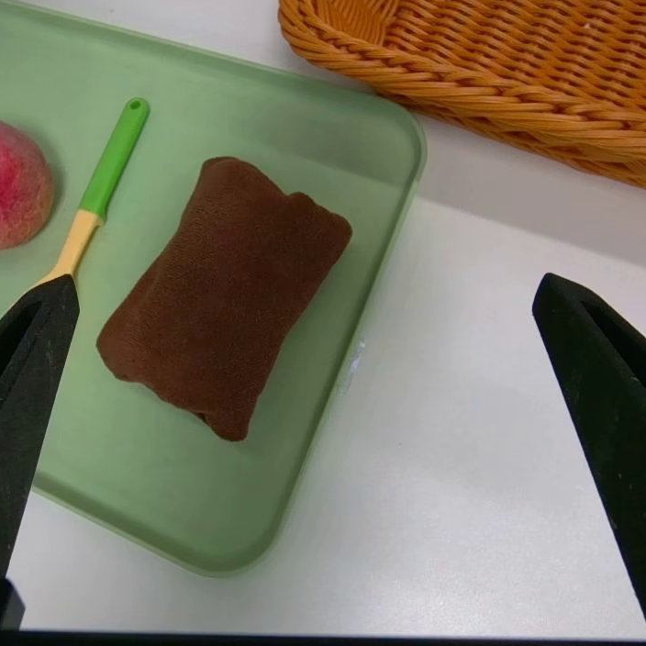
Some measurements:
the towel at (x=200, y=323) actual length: 11.0 centimetres.
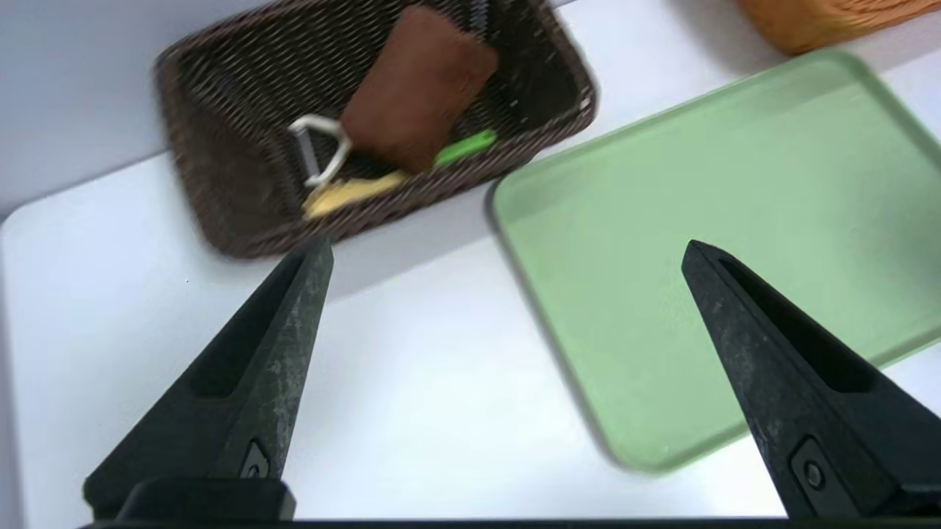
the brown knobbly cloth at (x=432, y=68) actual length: 12.1 centimetres.
